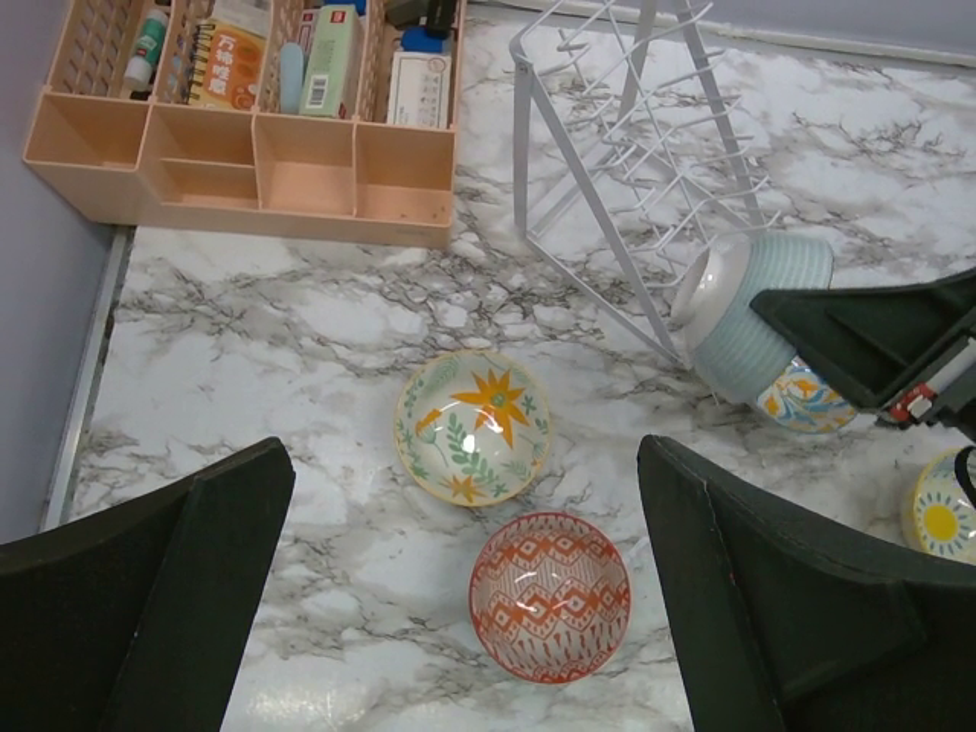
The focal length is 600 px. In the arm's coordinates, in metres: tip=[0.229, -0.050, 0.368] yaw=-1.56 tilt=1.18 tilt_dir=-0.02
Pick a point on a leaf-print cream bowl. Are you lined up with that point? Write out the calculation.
Leaf-print cream bowl: at (473, 415)
Going straight down, the gripper lands at: (444, 525)
Gap right in the image ≈ 0.022 m
Gap up in the image ≈ 0.090 m
Image right, in the arm's axes = (cos(yaw), sin(yaw)) = (cos(-1.56), sin(-1.56)) = (0.011, -1.000)
Image up, in the arm's axes = (-sin(yaw), cos(yaw)) = (1.000, 0.011)
Move = gap right × image right + gap up × image up = 0.022 × (0.011, -1.000) + 0.090 × (1.000, 0.011) = (0.090, -0.021) m
Goal = tip + move = (0.229, -0.050) + (0.090, -0.021) = (0.319, -0.071) m
Length of the move = √(0.090² + (-0.021)²) = 0.092 m
Lined up (within 0.02 m)? 0.092 ≥ 0.02, so no
